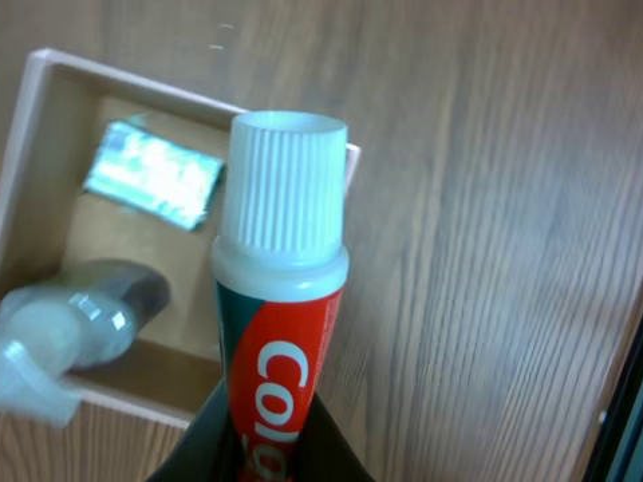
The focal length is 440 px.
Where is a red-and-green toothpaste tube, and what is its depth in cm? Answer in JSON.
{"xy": [279, 252], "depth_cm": 6.2}
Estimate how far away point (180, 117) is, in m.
0.326
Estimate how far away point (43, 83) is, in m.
0.236
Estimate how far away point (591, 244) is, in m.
0.346
